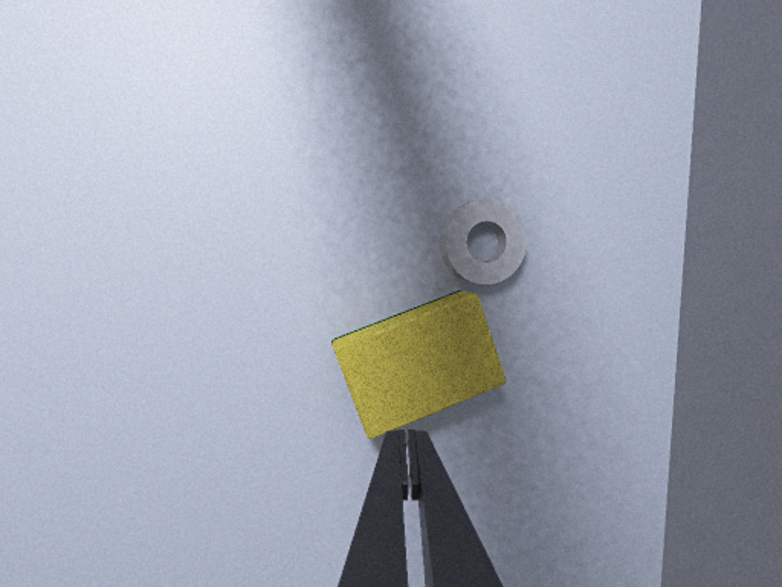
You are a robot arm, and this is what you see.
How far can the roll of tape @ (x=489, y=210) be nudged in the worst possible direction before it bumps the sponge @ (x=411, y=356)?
Roughly 8 mm
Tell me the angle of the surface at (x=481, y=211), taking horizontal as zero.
Roughly 0 deg
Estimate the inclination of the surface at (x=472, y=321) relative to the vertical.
Roughly 90 deg
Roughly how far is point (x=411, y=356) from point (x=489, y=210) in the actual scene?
Roughly 128 mm
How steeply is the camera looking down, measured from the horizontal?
Roughly 79 deg
